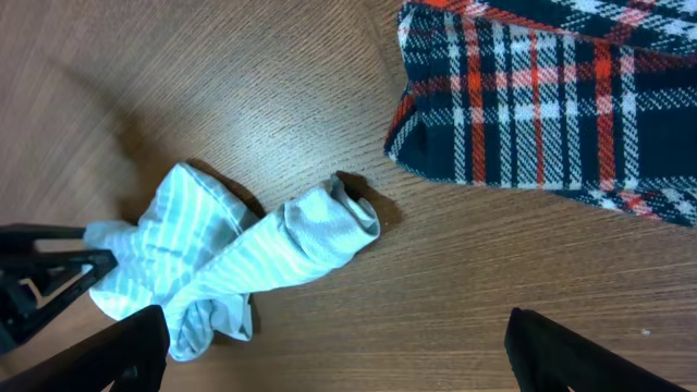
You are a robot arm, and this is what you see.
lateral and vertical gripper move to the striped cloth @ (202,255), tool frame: Left: 101 millimeters / down: 70 millimeters.
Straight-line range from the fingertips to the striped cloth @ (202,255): 183 millimeters.
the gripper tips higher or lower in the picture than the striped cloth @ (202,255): Lower.
